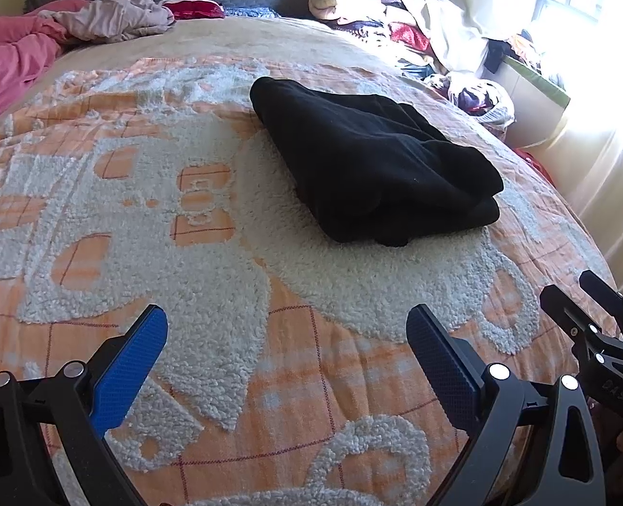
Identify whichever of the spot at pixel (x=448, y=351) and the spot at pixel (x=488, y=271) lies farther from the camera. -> The spot at pixel (x=488, y=271)
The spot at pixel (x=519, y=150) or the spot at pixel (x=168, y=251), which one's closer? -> The spot at pixel (x=168, y=251)
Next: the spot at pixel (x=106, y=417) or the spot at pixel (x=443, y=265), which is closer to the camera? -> The spot at pixel (x=106, y=417)
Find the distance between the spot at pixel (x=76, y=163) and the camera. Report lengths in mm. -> 221 millimetres
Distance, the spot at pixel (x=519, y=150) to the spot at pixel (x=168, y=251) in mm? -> 1799 millimetres
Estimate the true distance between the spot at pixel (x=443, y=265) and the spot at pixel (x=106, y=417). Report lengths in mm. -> 239 millimetres
